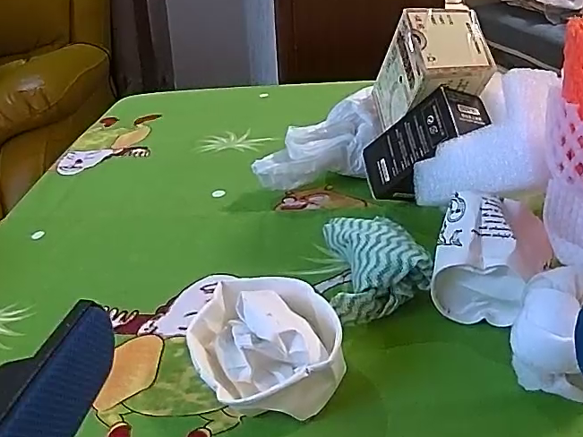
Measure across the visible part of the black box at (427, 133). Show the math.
Actual span: about 9.3 cm
Edges: (370, 189), (470, 93)
Span in pixels = sqrt((470 - 370)^2 + (189 - 93)^2) = 139 px
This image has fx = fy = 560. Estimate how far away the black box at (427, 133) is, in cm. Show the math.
Depth = focal length * actual span / span in pixels = 560 * 9.3 / 139 = 37.5 cm
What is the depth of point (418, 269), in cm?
27.9
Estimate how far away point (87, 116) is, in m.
1.140
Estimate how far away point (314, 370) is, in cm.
21.7
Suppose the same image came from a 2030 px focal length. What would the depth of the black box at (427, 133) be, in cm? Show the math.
Depth = focal length * actual span / span in pixels = 2030 * 9.3 / 139 = 135.8 cm
